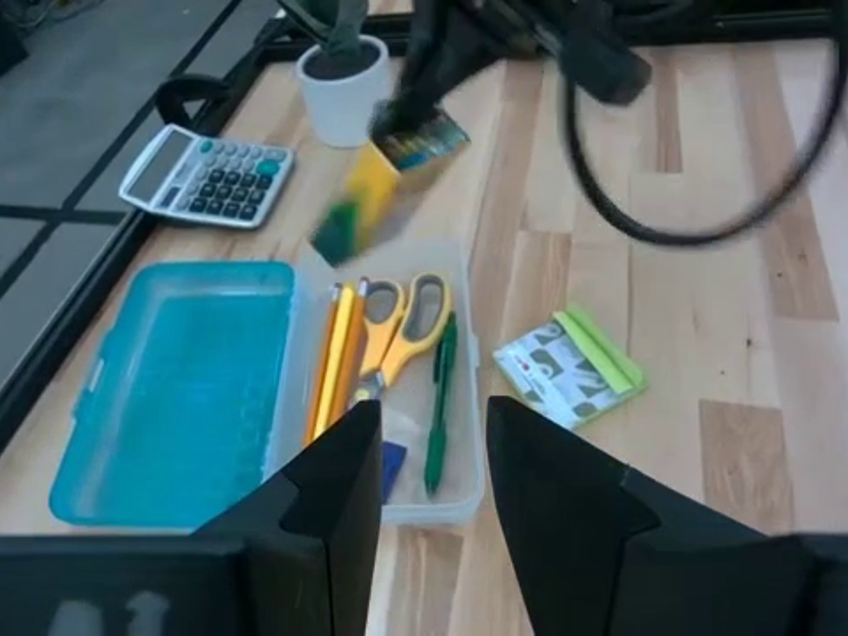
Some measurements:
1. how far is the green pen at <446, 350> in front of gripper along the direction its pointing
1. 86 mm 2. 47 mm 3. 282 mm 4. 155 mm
3
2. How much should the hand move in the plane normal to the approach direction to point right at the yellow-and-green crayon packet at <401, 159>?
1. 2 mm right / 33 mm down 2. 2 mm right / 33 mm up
2
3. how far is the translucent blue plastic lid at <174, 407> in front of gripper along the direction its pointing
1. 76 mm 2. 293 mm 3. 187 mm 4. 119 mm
2
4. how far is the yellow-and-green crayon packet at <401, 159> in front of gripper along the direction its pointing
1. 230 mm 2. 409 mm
1
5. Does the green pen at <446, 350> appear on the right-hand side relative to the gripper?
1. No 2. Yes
2
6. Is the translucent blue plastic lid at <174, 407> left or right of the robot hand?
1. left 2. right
1
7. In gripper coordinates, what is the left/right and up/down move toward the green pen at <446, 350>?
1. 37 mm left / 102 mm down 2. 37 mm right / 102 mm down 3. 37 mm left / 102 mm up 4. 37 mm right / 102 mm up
2
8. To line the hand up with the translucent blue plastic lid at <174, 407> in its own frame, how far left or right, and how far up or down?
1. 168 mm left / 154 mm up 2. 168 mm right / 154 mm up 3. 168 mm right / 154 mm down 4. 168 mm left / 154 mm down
4
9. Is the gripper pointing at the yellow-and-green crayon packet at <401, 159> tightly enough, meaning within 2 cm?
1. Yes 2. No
2
